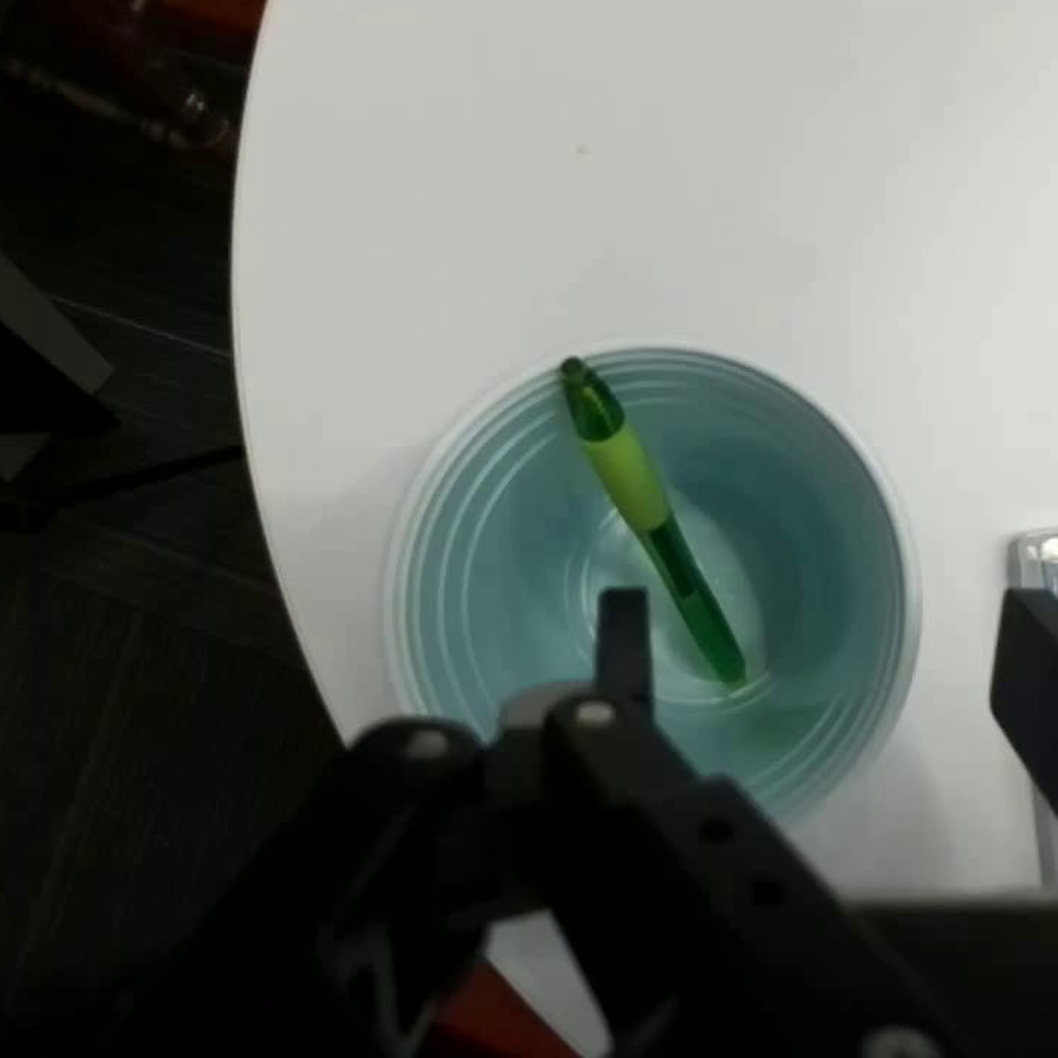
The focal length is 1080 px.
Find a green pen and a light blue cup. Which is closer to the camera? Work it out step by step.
Green pen: at (612, 445), depth ~ 19.9 cm
Light blue cup: at (515, 541), depth ~ 24.0 cm
Comparison: 19.9 < 24.0
Closer: green pen
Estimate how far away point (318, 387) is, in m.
0.321
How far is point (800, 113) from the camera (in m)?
0.304
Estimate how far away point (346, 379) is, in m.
0.319
